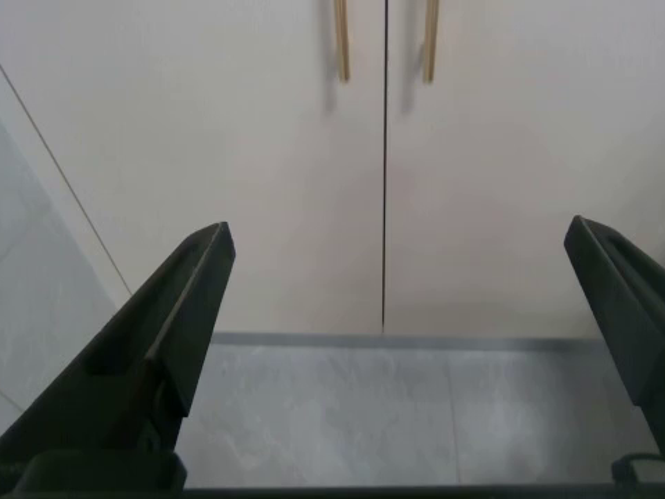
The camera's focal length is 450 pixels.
Question: ok so the cabinet doors located at (384, 139) and point (104, 205), which one is further away from the camera in this shot
Answer: point (104, 205)

Question: Can you tell how far point (424, 209) is from the camera in cm? Roughly is fine. Digits only.
Answer: 56

Question: need distance the cabinet doors located at (384, 139) to point (259, 89)
(Unit: cm) Roughly is fine. Digits only.
Answer: 14

Question: Please report the distance between the lens and point (522, 333). (Unit: cm) Roughly is fine. Digits only.
Answer: 72

Question: what is distance of point (49, 106) to the camera
(Unit: cm) Roughly is fine. Digits only.
Answer: 50

Question: What distance separates point (326, 467) from the camera in cm? Roughly is fine. Digits only.
Answer: 69

Question: What is the depth separation between point (259, 89) and point (17, 208), the farther of the two in cm? Roughly is fine. Digits only.
Answer: 7

